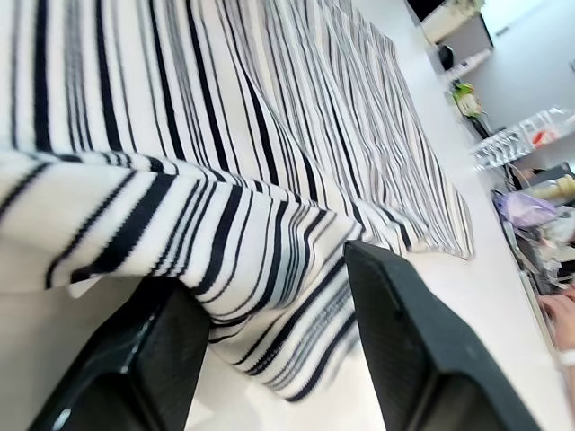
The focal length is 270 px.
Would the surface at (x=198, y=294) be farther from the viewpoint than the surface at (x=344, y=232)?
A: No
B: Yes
A
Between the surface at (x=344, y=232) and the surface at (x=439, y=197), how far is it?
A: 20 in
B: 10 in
B
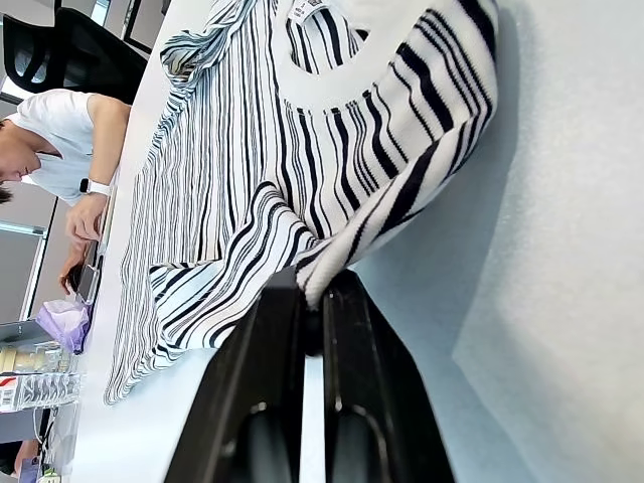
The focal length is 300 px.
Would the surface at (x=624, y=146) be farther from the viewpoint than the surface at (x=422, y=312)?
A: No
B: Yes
A
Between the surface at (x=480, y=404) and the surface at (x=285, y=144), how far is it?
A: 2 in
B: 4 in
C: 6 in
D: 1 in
C
